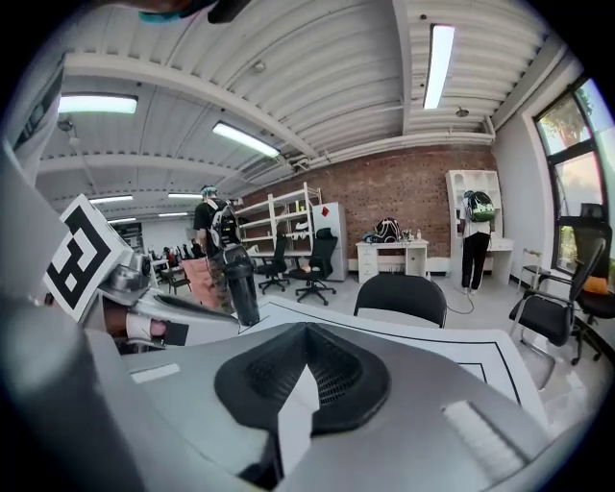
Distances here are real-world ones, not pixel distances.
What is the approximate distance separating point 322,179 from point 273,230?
1634mm

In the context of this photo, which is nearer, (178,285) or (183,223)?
(178,285)

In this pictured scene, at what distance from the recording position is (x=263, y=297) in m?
2.441

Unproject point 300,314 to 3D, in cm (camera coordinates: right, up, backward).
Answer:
(-2.6, -21.1, -45.5)

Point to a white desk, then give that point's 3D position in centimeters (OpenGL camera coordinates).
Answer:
[368, 260], at (106.4, -18.4, -245.3)

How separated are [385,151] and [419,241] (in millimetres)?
1897

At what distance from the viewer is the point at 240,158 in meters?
2.746

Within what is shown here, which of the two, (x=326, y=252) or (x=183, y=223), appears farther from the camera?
(x=183, y=223)

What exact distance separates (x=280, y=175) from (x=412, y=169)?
2.996m

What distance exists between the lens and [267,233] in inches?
147.46

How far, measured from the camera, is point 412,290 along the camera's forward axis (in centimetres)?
59.1

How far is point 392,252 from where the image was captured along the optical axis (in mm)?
2632

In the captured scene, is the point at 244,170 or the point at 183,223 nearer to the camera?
the point at 244,170

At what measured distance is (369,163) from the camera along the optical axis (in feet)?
8.521

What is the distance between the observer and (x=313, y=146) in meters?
2.732

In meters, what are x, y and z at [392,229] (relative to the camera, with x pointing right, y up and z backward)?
(1.371, 0.346, -2.162)

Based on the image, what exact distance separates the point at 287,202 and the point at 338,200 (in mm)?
1242

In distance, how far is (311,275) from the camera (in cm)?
202.9
